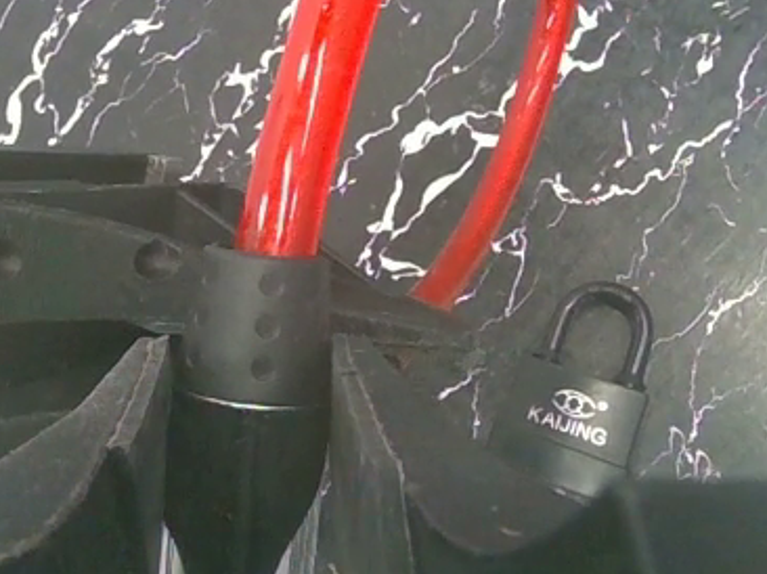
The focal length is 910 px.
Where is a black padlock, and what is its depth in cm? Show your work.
Position in the image: (568, 413)
Edges: (529, 358), (643, 411)
Span in pixels = √((643 - 529)² + (411 - 358)²) = 126 px
Physical span ≈ 4.8 cm
Distance from the camera = focal length × physical span / span in pixels = 910 × 4.8 / 126 = 34.7 cm
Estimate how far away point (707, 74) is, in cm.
39.3
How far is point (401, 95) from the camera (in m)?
0.459
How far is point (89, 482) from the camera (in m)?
0.085
